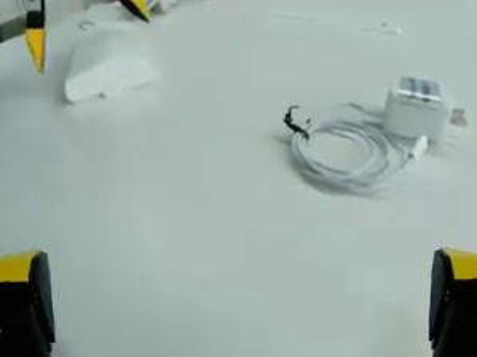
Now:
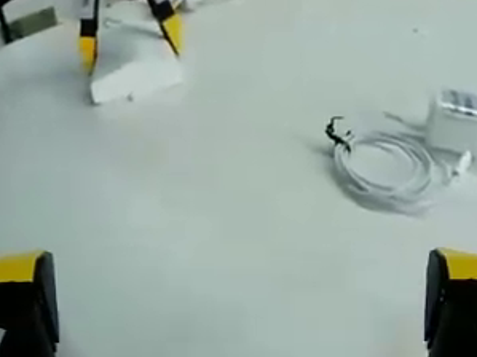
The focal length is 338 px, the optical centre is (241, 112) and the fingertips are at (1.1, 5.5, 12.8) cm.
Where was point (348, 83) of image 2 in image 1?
[314, 78]
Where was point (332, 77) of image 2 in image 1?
[297, 71]
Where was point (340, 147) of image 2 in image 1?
[298, 135]
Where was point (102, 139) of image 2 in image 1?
[78, 138]
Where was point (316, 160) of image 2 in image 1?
[277, 149]
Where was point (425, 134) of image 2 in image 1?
[383, 121]
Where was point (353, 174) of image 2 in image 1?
[309, 160]
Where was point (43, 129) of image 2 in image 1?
[21, 129]
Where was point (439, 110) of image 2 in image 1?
[396, 97]
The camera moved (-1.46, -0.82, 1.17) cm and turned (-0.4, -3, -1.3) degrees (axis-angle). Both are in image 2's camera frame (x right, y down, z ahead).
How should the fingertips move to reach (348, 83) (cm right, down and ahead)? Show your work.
Match in image 1: (314, 78)
Lens distortion: too large to triangulate
Depth ≈ 31.2 cm
Right of the camera ≈ 10.3 cm
Down from the camera ≈ -2.7 cm
From the fingertips = (right, down, depth) - fingertips = (10.3, -2.7, 31.2) - (1.1, 5.5, 12.8) = (9.2, -8.2, 18.4) cm
If I closed now, would that point be between the fingertips? no
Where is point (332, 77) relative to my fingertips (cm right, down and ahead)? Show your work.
Match in image 1: (297, 71)
Lens distortion: too large to triangulate
Depth ≈ 32.8 cm
Right of the camera ≈ 9.1 cm
Down from the camera ≈ -3.5 cm
From the fingertips = (right, down, depth) - fingertips = (9.1, -3.5, 32.8) - (1.1, 5.5, 12.8) = (8.0, -9.0, 20.0) cm
If I closed now, would that point be between the fingertips? no
